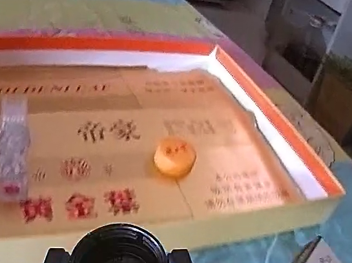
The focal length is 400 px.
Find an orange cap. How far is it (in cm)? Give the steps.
Pixel: (174, 158)
Edge pixels: (154, 150), (194, 166)
Span in pixels = sqrt((194 - 154)^2 + (166 - 150)^2) = 43 px
Real span: about 3.0 cm
Depth = focal length * real span / span in pixels = 400 * 3.0 / 43 = 27.9 cm
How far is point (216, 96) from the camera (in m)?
0.381
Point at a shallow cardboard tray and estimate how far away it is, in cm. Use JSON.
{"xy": [21, 240], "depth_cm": 18.7}
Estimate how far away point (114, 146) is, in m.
0.299
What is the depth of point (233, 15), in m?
2.339
